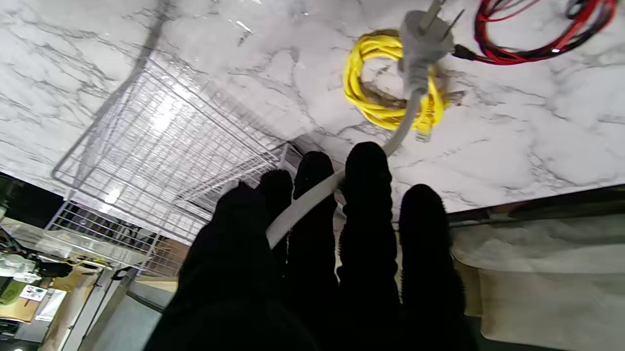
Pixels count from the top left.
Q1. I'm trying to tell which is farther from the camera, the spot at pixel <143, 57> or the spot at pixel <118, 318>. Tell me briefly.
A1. The spot at pixel <118, 318>.

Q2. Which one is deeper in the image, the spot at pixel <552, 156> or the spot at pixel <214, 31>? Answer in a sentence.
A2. The spot at pixel <552, 156> is farther.

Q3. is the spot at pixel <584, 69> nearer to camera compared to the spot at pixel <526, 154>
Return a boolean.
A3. True

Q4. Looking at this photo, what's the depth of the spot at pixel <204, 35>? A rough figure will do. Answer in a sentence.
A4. I'd say 24 centimetres.

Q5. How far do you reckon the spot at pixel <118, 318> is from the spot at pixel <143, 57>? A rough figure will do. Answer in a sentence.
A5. I'd say 244 centimetres.

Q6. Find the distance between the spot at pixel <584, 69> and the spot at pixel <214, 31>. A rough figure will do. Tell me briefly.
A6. Roughly 30 centimetres in a straight line.

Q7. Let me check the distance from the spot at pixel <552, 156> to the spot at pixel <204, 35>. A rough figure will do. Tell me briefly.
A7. About 37 centimetres, straight-line.

